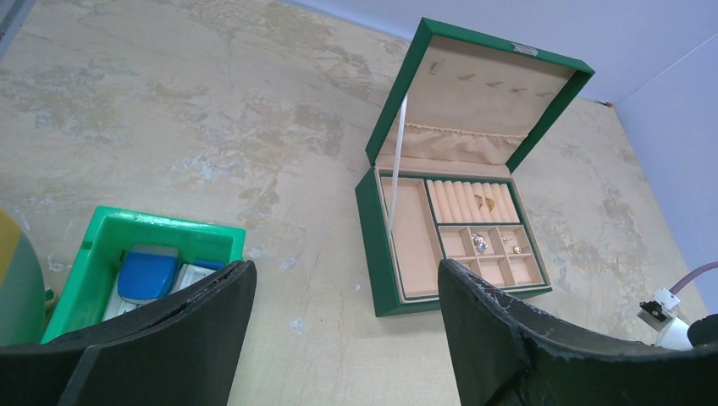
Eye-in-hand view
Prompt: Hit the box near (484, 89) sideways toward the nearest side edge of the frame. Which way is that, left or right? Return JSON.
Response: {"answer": "right"}

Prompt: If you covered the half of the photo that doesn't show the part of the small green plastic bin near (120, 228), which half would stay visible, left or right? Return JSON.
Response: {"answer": "left"}

